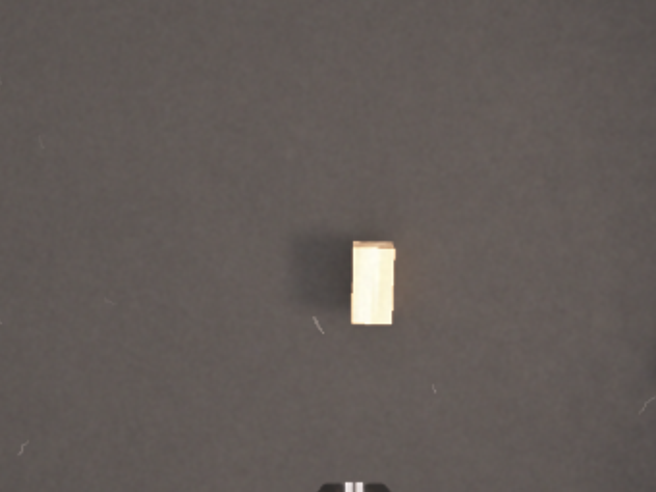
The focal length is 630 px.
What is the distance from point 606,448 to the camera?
0.34 m

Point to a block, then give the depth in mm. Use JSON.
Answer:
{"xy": [373, 282], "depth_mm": 312}

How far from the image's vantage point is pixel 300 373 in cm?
34.2

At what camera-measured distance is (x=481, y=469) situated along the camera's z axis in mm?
349

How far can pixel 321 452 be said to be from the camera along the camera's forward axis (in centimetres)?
35.0

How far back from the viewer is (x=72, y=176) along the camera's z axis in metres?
0.33

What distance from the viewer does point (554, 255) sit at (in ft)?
1.06

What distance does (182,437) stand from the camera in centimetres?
35.2

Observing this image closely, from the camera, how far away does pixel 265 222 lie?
32.8 centimetres
